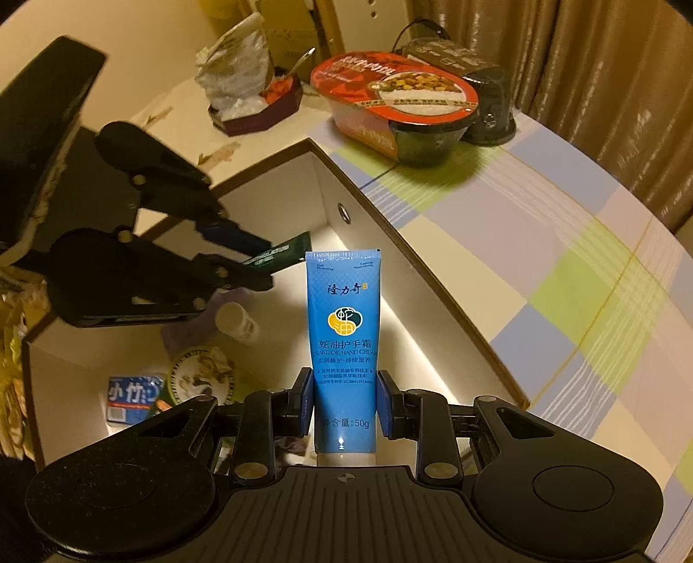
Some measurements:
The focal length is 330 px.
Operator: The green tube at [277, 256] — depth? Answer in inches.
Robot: about 8.5 in
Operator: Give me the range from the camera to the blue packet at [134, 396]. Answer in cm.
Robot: about 25.0 cm
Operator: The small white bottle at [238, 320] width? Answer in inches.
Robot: about 1.0 in
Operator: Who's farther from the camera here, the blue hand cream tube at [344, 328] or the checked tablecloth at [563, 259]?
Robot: the checked tablecloth
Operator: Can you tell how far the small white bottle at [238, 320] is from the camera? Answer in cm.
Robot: about 25.7 cm
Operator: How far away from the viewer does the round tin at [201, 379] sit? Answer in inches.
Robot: about 10.1 in
